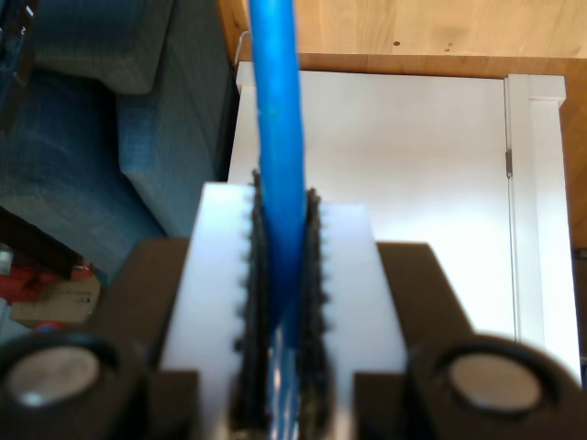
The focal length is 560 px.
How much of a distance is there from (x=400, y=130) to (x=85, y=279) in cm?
175.5

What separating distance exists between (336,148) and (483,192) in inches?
18.62

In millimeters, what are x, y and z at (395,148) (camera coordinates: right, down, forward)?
(304, -219, 1775)

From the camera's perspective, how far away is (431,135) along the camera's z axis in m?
1.79

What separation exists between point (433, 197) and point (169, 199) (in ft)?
2.83

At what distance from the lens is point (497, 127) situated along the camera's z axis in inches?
70.47

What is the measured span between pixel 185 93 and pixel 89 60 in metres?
0.30

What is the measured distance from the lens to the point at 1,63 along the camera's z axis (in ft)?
1.47

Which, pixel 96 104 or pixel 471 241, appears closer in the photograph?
pixel 96 104

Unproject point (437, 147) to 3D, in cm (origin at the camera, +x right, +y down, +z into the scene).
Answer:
(43.2, -22.4, 176.9)

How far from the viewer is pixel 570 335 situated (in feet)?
5.07

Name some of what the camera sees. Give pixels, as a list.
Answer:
- cable (276,102)

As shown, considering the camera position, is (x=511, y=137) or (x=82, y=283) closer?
(x=511, y=137)

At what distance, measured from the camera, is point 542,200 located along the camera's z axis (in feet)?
5.57

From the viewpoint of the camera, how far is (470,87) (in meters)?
1.86

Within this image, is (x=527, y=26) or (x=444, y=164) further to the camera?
(x=444, y=164)

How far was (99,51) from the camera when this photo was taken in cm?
99.0

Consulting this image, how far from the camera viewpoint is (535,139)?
70.01 inches
